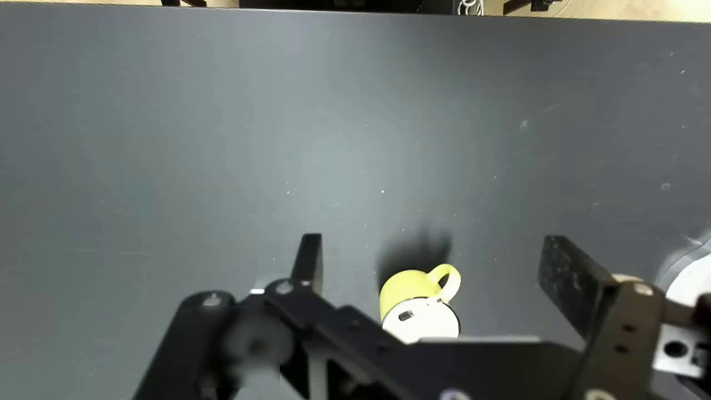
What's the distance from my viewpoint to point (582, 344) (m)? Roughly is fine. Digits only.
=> 0.60
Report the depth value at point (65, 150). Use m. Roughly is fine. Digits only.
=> 0.50
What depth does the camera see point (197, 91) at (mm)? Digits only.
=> 486
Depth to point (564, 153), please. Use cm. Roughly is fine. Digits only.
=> 52
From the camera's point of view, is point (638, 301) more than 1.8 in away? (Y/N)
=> Y.
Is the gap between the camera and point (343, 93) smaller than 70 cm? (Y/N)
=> Y.
